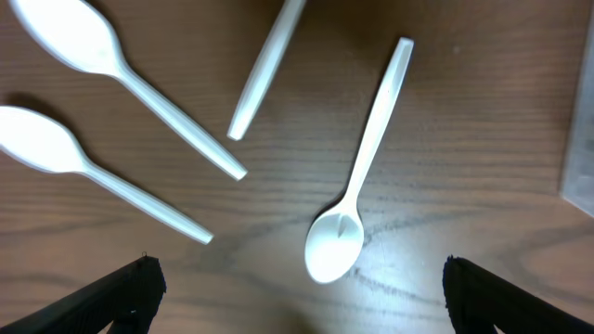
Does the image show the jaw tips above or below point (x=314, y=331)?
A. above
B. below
A.
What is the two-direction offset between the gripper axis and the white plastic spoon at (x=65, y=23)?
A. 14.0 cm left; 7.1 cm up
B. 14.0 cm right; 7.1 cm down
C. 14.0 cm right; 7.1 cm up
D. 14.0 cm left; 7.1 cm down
A.
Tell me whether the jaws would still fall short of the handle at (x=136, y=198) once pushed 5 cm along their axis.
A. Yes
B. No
A.
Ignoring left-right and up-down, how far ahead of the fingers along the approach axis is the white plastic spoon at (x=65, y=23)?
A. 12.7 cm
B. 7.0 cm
A.
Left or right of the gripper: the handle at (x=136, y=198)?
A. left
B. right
A.
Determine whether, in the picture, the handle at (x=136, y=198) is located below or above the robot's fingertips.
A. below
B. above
B.
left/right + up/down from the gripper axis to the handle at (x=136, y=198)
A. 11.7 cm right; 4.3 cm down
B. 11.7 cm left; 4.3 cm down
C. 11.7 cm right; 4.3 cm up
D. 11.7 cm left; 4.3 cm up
B.
